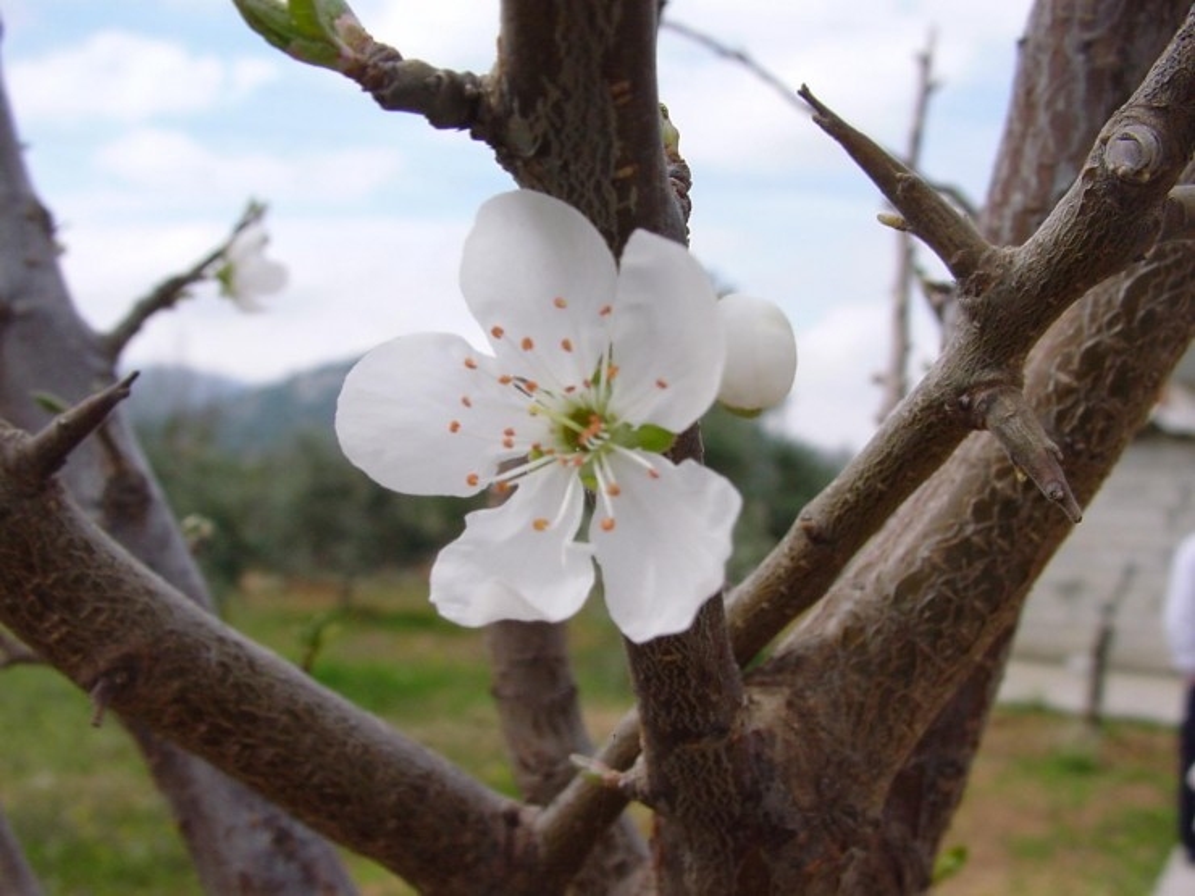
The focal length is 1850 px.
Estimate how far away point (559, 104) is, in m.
0.092
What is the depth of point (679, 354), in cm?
9.7
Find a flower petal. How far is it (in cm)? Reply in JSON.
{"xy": [431, 417], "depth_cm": 10.3}
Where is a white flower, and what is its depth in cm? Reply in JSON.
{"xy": [559, 423], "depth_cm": 10.6}
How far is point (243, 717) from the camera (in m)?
0.120
